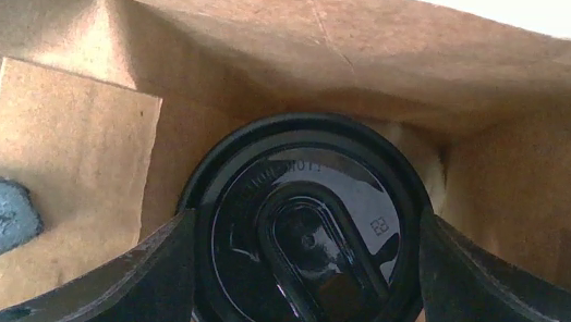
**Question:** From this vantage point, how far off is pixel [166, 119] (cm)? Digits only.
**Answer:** 12.9

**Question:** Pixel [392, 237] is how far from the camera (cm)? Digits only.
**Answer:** 14.9

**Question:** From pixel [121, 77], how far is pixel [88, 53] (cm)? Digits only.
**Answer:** 0.9

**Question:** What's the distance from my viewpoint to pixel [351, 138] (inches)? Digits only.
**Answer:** 6.1

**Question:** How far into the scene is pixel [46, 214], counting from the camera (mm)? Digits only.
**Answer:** 111

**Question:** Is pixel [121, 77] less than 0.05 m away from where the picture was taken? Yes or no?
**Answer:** No.

